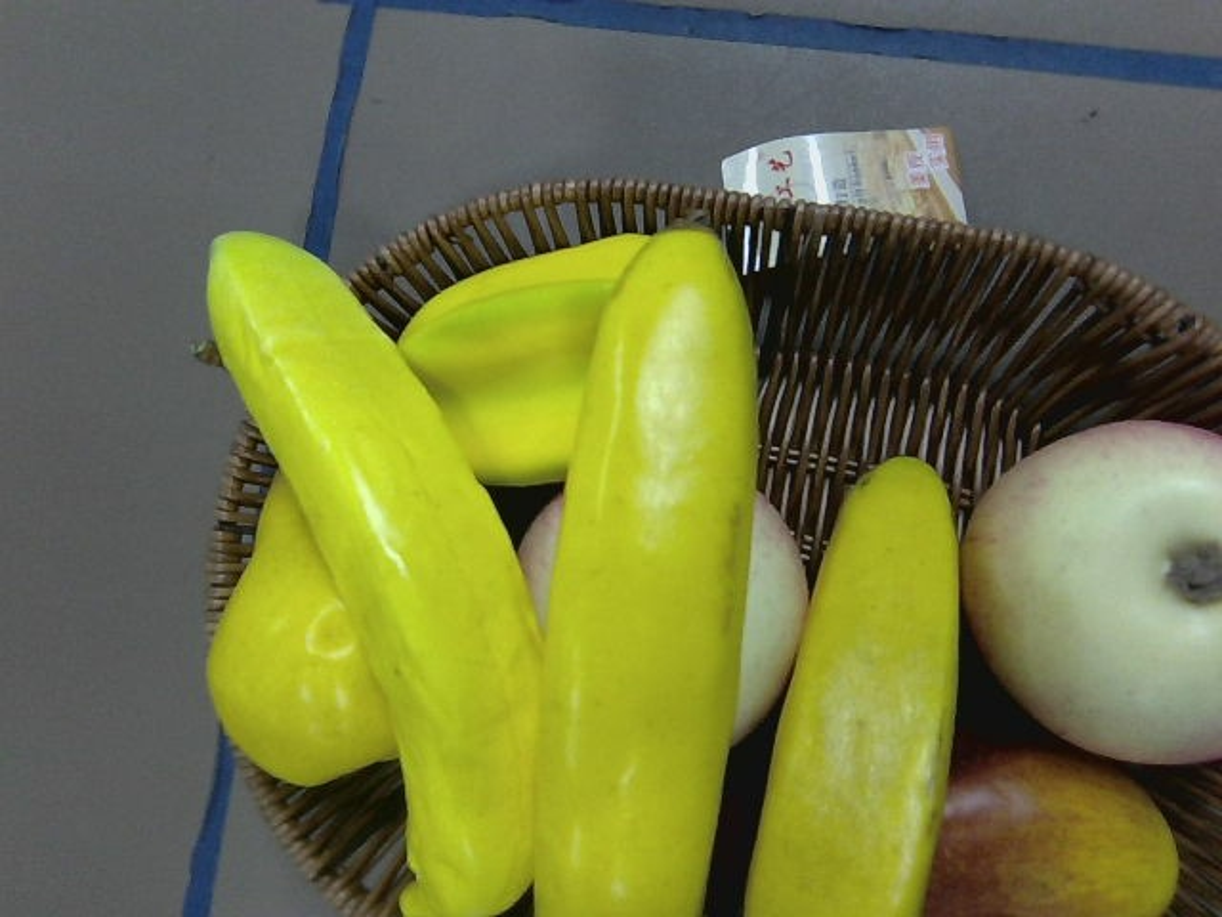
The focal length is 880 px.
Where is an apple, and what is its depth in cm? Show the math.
Position in the image: (1098, 583)
Endpoints: (1091, 428), (1091, 751)
Size in the image = 751 - 428 = 323 px
True size ≈ 7.6 cm
Depth = focal length · true size / size in the image = 880 · 7.6 / 323 = 20.7 cm
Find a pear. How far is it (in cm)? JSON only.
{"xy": [287, 669], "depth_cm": 21.2}
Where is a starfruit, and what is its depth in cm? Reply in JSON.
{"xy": [505, 363], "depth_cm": 22.2}
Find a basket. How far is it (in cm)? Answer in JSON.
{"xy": [881, 306], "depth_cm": 25.4}
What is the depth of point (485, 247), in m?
0.26
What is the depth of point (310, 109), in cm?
30.6
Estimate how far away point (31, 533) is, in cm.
31.4
